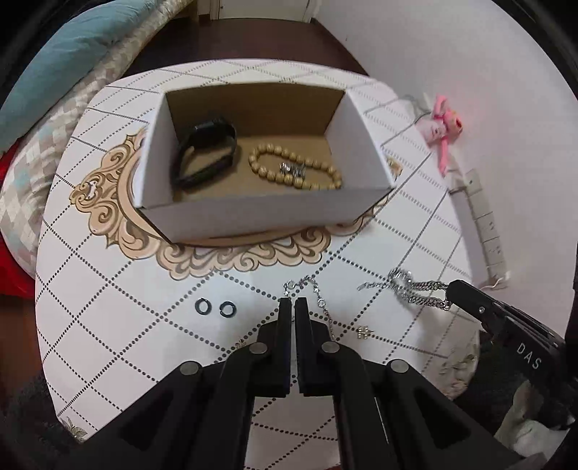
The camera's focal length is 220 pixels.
Please give distance of the surface at x=322, y=178 from the surface at x=442, y=129. I need it in cm. Digits only.
72.5
From this vantage point, how far off is the surface at x=283, y=182 in cm? Digits only.
21.2
Tell me how far into the scene the surface at x=358, y=135 sits, measured from the camera. I need it in cm. Digits only.
17.9
Quick one: depth of the surface at x=442, y=129 in cm? Digits only.
58.4
From where this photo was taken, how far away is the surface at x=411, y=243 in cm? Digits only.
22.9
